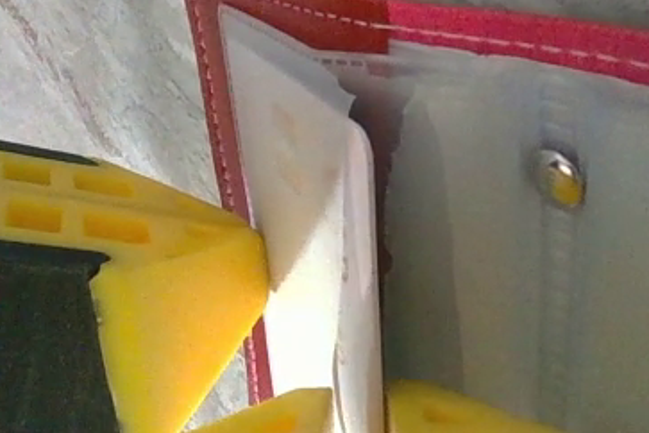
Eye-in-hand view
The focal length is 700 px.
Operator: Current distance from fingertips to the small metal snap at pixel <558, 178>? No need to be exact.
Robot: 0.04 meters
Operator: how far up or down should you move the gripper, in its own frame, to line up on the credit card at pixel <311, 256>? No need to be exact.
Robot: up 0.01 meters
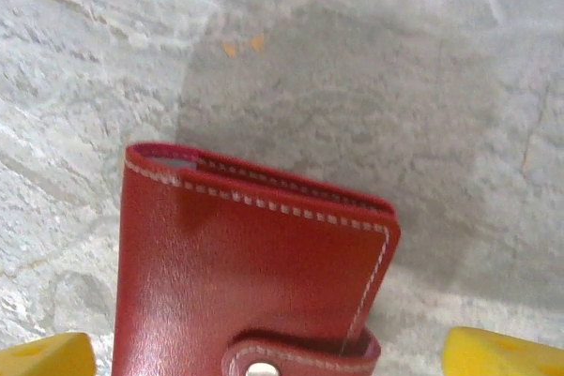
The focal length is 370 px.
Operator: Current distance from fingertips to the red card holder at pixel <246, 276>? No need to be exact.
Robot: 0.02 meters
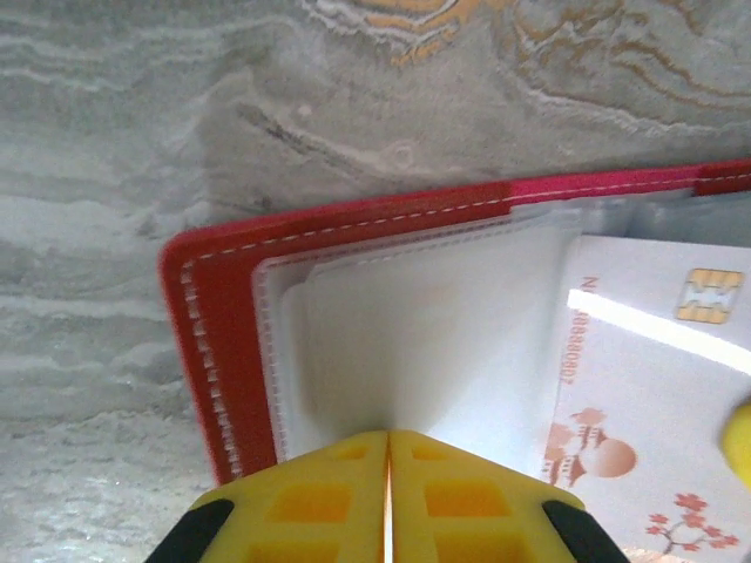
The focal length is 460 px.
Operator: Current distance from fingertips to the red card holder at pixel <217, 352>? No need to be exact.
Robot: 0.04 meters
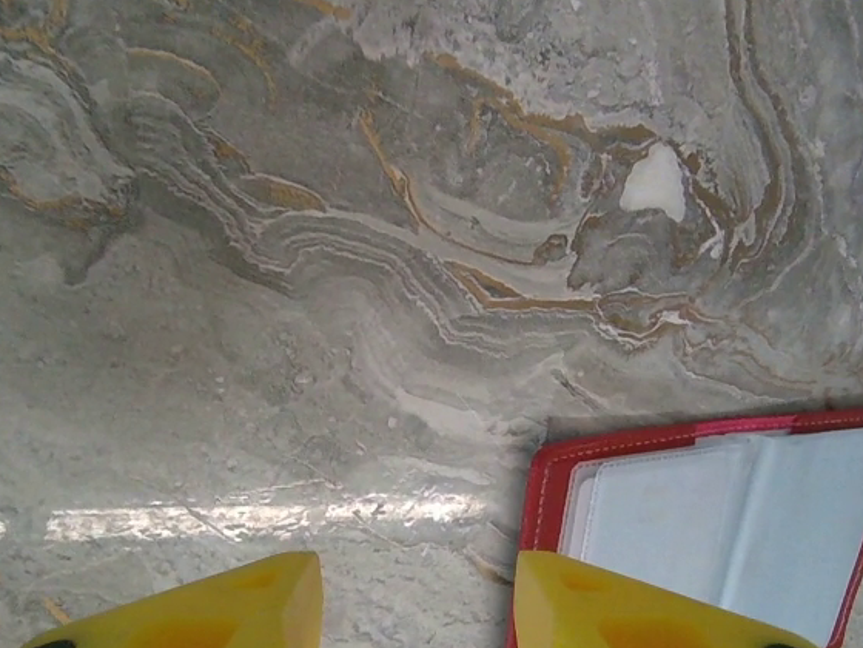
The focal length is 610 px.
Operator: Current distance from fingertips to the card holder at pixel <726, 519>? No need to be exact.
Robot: 0.14 meters
